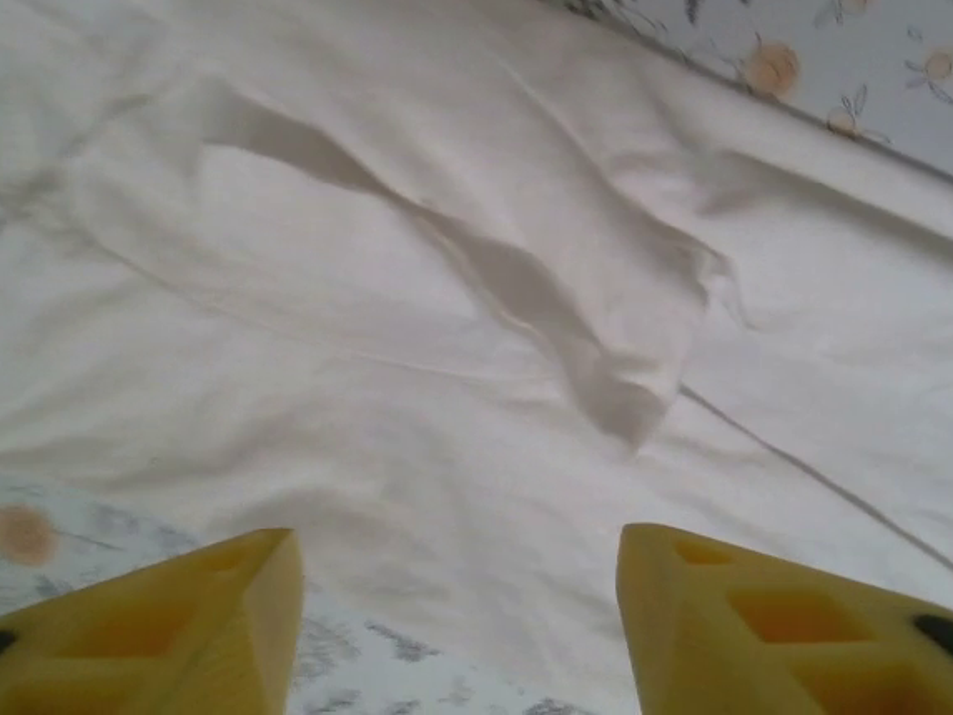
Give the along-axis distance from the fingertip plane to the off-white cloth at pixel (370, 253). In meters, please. Around 0.168 m forward.
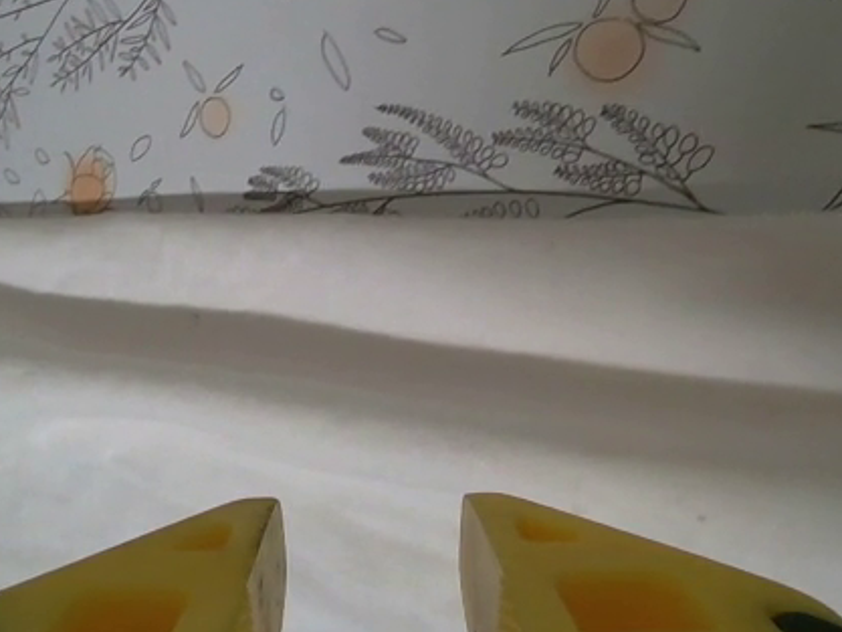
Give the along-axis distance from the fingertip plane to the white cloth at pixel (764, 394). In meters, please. Around 0.030 m forward.
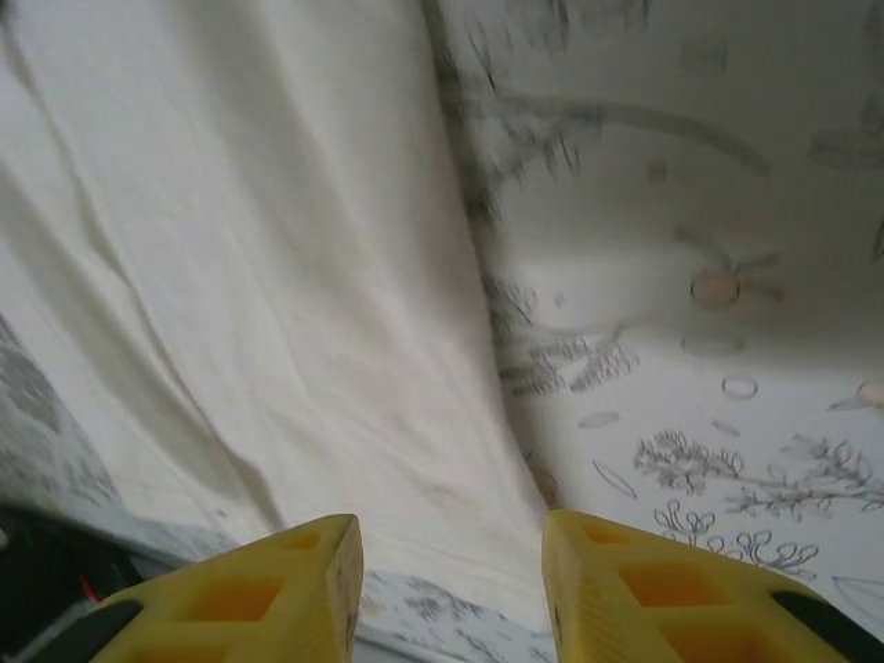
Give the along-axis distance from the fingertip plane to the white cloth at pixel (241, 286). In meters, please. Around 0.091 m forward.
